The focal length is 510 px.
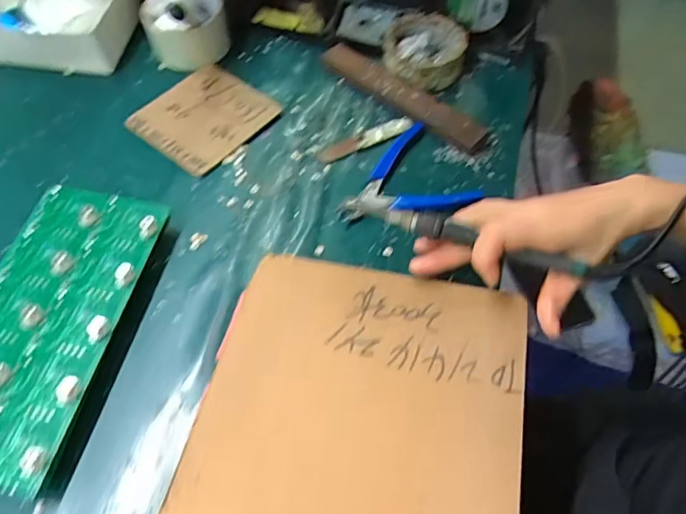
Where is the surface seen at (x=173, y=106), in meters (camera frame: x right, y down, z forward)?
(-0.177, -0.157, 0.540)

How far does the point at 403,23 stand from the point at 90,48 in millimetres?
329

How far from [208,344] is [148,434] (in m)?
0.073

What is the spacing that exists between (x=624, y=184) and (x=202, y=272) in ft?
1.122

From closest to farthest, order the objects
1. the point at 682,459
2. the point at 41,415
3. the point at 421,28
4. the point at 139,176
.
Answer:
the point at 41,415 → the point at 682,459 → the point at 139,176 → the point at 421,28

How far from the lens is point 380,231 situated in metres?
0.441

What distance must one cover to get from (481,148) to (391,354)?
0.773 ft

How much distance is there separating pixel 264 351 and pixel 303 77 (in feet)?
1.066

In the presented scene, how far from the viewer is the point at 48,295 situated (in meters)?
0.395

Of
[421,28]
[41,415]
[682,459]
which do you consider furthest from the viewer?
[421,28]

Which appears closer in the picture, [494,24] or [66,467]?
[66,467]

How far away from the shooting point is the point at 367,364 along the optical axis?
14.43 inches

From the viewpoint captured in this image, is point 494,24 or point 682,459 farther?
point 494,24

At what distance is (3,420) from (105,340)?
0.078 m

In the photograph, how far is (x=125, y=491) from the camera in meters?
0.345

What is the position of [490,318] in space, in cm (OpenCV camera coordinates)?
(11.2, 4.6, 38.8)

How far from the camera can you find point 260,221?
1.495 feet

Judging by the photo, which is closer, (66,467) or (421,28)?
(66,467)

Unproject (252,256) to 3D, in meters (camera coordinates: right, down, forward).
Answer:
(-0.077, -0.001, 0.439)

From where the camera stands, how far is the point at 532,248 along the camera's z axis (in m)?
0.355

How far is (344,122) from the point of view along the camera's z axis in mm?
522

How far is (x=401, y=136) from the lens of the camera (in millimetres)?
492

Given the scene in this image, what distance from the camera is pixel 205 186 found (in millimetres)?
480
